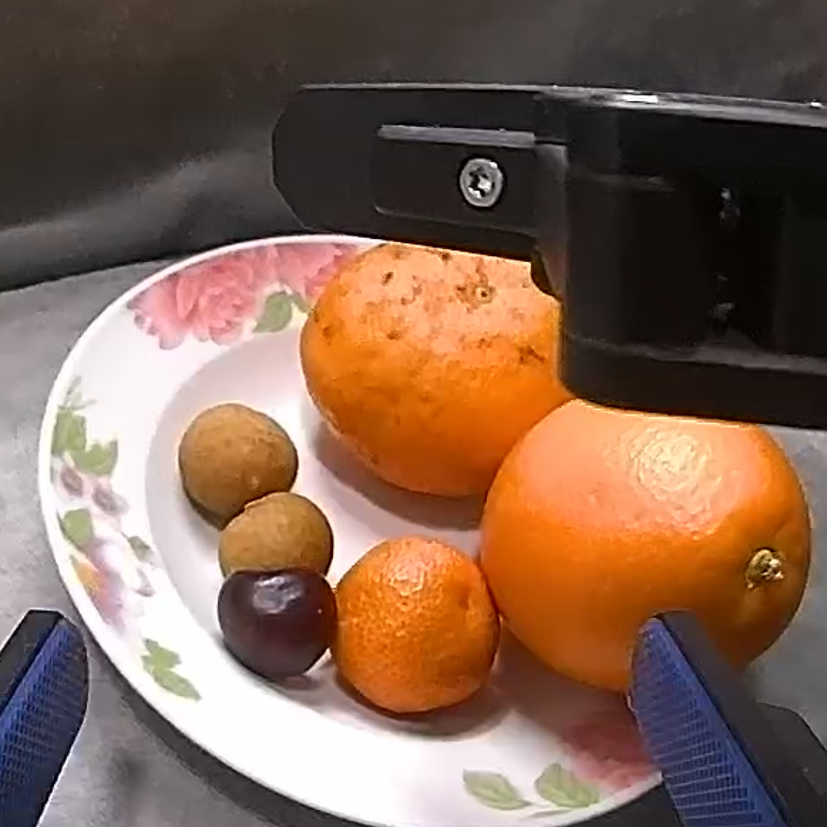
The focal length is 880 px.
How far off is the floral plate near x=538, y=750 from whoever took this picture? Roughly is fine. Answer in a sentence.
The floral plate near x=538, y=750 sits about 17 cm away.

How wide is the dark plum near x=278, y=615, for grasping purposes? Roughly is fine. Tell me briefly.
2 cm, roughly.

Tell me how far it is between the floral plate near x=538, y=750 and the dark plum near x=278, y=615. Roughly is fine. Answer in a sentence.
It comes to 6 cm.

